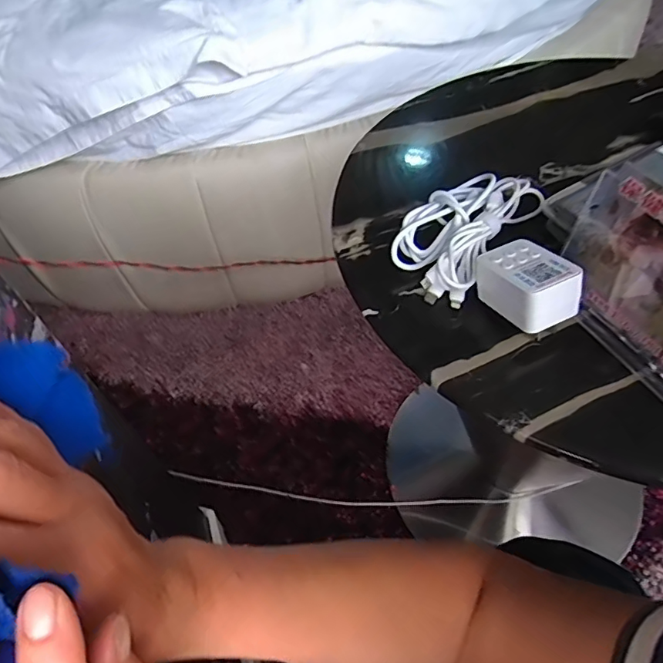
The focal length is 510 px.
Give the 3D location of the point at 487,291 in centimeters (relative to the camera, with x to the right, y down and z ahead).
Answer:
(10.5, -2.7, 34.4)

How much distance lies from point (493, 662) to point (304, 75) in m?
0.734

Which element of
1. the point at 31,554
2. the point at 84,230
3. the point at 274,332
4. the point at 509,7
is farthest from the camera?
the point at 274,332

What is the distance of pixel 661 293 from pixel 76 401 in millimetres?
340

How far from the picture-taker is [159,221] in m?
0.861

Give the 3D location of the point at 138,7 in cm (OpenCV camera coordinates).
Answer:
(-25.9, -43.4, 68.3)

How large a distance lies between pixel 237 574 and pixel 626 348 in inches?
10.60

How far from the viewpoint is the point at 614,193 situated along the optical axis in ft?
1.002

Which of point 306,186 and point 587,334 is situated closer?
point 587,334

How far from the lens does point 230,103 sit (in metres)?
0.750

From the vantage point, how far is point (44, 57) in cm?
68.4

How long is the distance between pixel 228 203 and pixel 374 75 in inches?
11.96

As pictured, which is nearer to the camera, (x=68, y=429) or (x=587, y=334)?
(x=68, y=429)

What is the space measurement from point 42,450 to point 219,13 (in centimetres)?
67.8

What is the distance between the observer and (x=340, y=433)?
0.862m

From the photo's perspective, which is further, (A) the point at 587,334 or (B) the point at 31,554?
(A) the point at 587,334

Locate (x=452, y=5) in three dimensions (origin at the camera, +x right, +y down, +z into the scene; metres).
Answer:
(0.175, -0.471, 0.735)

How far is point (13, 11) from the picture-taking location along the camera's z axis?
0.720 meters

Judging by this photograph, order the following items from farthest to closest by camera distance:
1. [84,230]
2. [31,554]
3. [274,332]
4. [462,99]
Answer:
[274,332]
[84,230]
[462,99]
[31,554]

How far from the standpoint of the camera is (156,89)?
2.284 ft

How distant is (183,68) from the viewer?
26.79 inches

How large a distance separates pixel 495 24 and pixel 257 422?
73.6cm

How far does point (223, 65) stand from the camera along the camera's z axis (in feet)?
2.209
